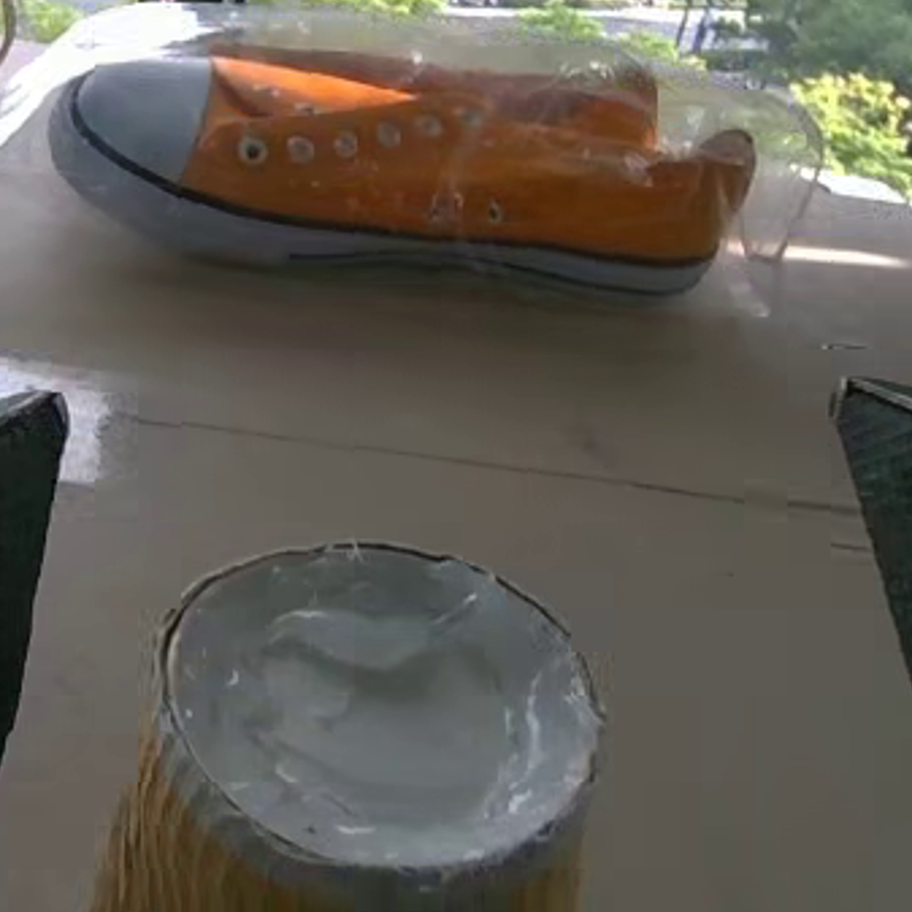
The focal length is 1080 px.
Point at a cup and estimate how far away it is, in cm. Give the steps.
Pixel: (372, 740)
Endpoints: (142, 748), (599, 748)
Size in the image = 599 − 142 = 457 px
Physical size ≈ 4.9 cm
Distance from the camera = focal length × physical size ÷ size in the image = 1080 × 4.9 ÷ 457 = 11.6 cm
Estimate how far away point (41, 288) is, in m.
0.352
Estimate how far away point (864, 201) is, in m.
0.566
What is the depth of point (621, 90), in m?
0.421
